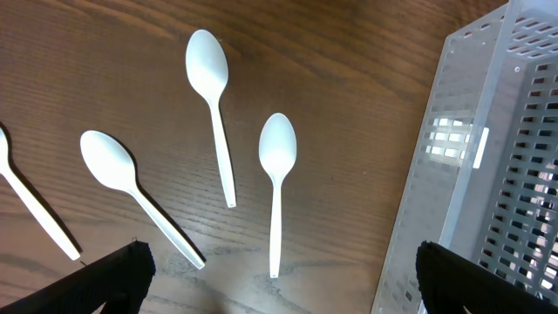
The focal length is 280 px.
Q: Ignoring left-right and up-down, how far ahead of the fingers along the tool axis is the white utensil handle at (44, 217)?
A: 0.139 m
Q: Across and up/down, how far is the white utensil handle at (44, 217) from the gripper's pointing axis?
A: left by 0.221 m, down by 0.093 m
